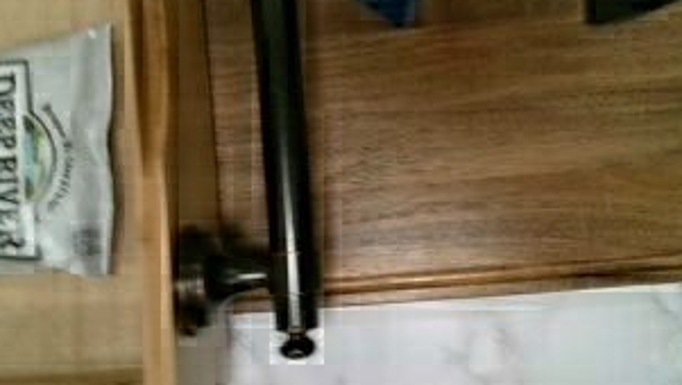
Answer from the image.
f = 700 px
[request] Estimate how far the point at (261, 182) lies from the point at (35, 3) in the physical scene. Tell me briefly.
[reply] Just about 15.5 centimeters.
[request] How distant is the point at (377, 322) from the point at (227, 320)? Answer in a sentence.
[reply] I'd say 8.4 centimeters.
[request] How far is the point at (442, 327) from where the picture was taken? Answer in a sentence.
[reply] Its depth is about 39.1 centimeters.
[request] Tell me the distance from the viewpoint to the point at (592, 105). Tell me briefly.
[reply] 37.5 centimeters or so.
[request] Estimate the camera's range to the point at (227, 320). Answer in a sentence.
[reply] The camera is 39.5 centimeters from the point at (227, 320).
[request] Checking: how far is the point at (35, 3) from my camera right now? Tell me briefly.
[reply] 38.5 centimeters or so.
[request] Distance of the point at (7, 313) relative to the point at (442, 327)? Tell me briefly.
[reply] Approximately 23.6 centimeters.
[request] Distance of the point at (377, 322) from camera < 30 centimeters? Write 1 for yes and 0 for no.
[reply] 0
